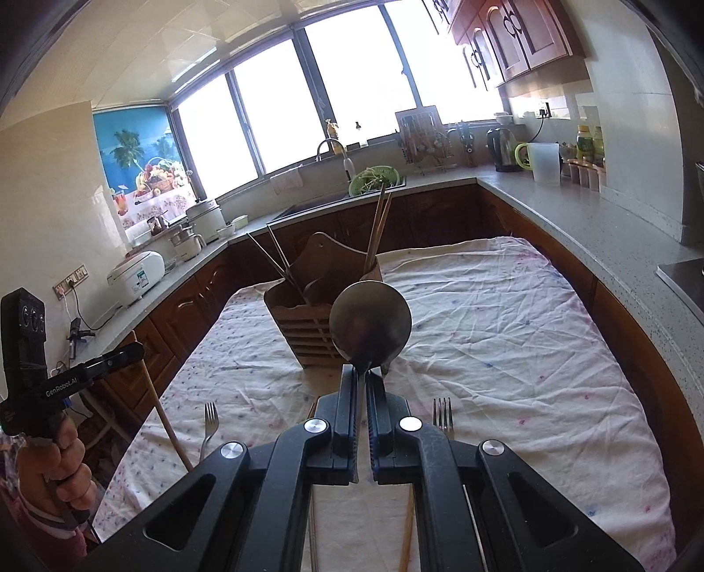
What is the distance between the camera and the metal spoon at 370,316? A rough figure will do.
Around 11 centimetres.
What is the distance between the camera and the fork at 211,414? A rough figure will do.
Around 36 centimetres.
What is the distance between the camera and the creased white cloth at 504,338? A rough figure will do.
Around 33 centimetres.
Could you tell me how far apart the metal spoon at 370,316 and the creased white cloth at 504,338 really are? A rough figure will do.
Around 30 centimetres.
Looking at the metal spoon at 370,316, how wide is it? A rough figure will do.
Around 4 centimetres.
